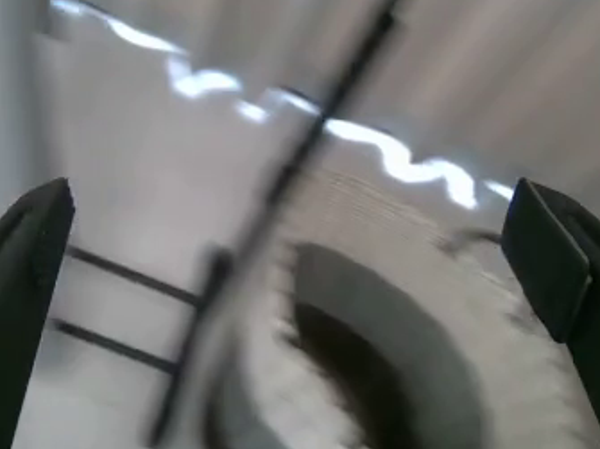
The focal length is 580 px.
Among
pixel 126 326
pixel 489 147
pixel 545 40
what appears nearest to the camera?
pixel 126 326

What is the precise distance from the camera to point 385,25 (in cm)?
50.5

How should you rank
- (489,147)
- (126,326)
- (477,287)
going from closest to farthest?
1. (477,287)
2. (126,326)
3. (489,147)

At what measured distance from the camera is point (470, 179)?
1.599 metres

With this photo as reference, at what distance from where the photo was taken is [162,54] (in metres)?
1.412

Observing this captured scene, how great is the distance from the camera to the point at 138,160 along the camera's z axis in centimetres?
122.2

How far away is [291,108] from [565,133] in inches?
25.85

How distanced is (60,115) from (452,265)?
0.884m

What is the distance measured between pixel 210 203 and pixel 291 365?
66.3 cm

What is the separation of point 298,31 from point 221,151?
316mm

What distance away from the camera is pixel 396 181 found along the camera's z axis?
59.49 inches

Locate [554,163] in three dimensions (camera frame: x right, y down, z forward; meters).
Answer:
(0.628, -0.154, 1.504)

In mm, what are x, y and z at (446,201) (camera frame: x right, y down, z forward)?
(374, -62, 1551)

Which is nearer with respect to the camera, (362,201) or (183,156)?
(362,201)

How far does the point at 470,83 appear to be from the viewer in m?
1.358

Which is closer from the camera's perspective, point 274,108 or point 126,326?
point 126,326

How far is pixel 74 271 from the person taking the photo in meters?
1.041

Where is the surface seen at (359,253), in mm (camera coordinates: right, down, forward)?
(85, 42, 894)

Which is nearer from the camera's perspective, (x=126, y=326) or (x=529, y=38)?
(x=126, y=326)

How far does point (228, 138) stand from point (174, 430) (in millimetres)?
675

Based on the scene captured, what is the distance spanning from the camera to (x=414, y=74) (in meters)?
1.380

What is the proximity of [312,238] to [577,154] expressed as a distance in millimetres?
889

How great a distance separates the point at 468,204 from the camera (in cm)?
158.1
